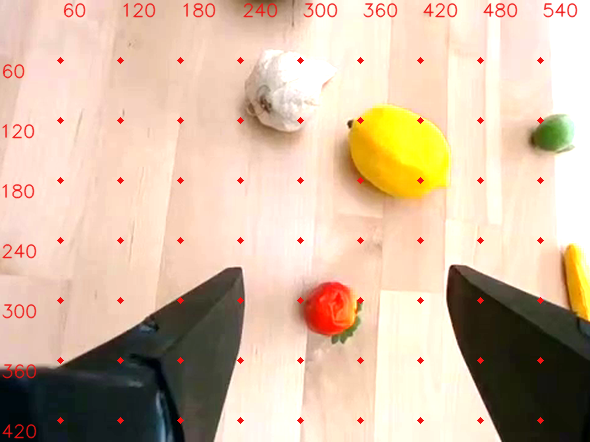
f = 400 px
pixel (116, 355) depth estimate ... 0.063 m.
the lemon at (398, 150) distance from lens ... 0.235 m.
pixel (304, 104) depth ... 0.236 m.
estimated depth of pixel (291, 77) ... 0.229 m.
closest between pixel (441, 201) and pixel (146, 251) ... Pixel (146, 251).
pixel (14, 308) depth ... 0.223 m.
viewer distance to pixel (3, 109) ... 0.237 m.
